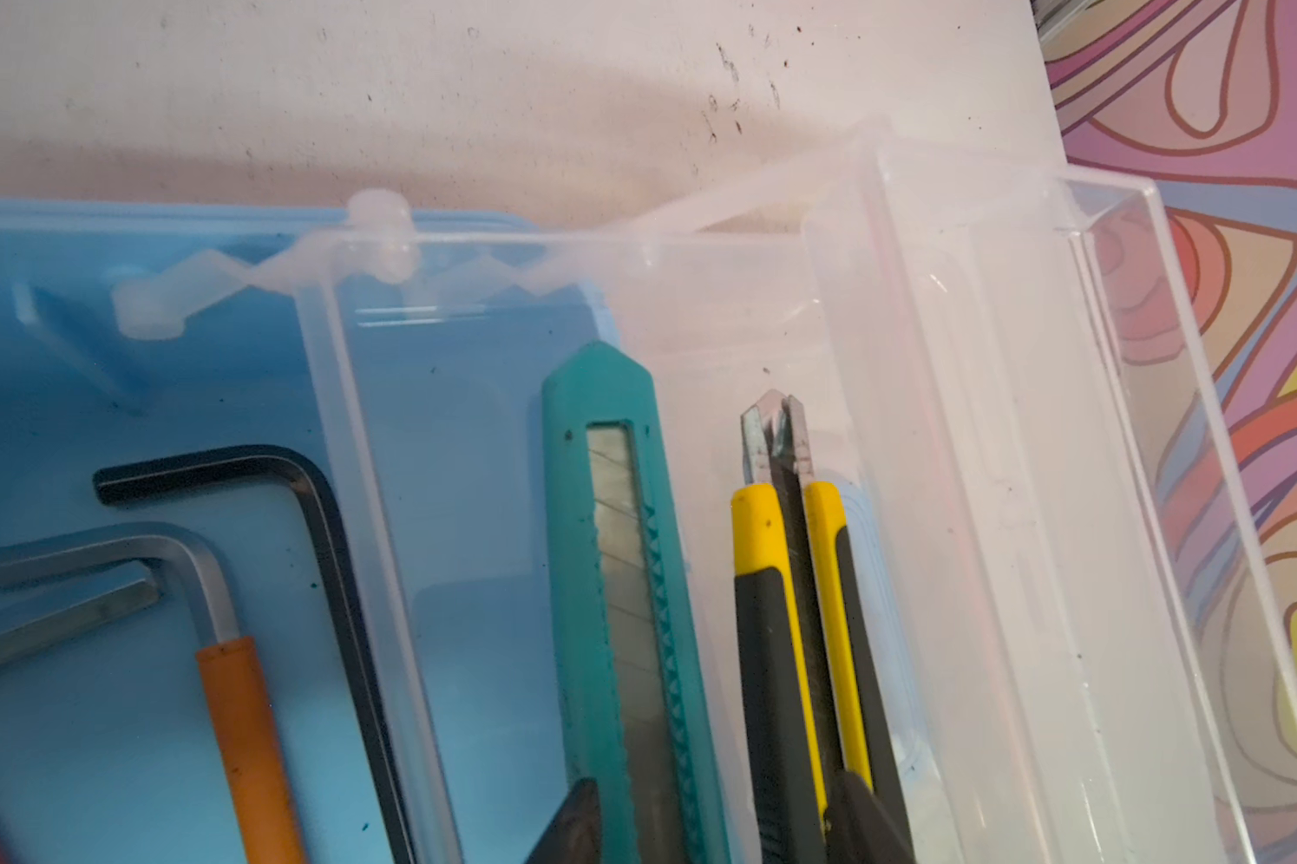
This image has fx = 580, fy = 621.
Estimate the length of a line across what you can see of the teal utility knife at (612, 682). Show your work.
Real span ≈ 2.8 cm
Edge pixels: (561, 688), (700, 674)
Apparent span = √((700 - 561)² + (688 - 674)²) = 140 px
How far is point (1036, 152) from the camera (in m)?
0.41
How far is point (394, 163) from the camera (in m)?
0.19
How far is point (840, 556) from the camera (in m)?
0.14
